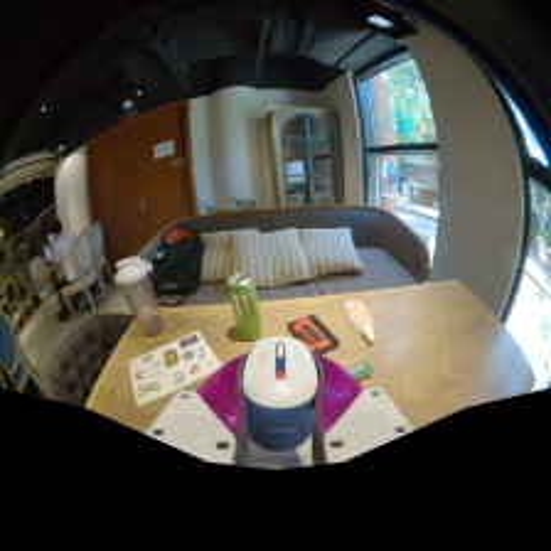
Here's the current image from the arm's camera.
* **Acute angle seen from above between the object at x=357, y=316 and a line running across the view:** 83°
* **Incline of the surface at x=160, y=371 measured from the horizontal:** 1°
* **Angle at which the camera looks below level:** 27°
